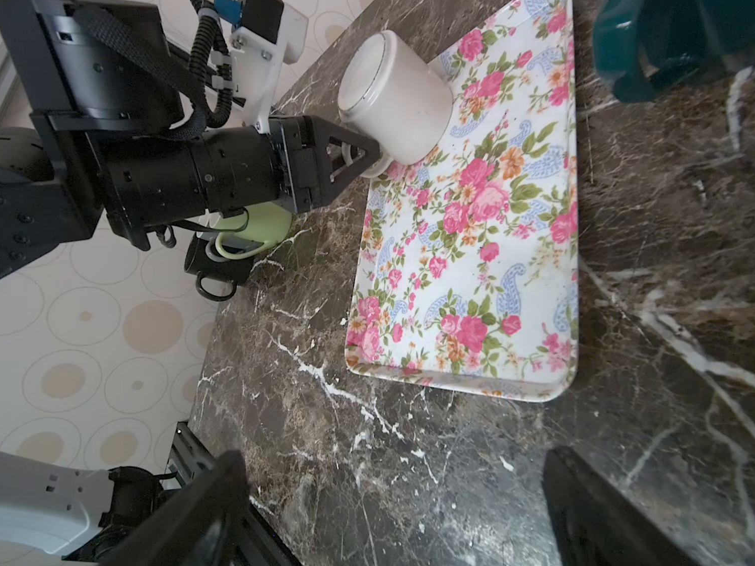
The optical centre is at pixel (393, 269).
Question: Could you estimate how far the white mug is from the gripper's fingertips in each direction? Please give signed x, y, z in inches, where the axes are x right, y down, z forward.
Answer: [0.0, -7.4, 7.6]

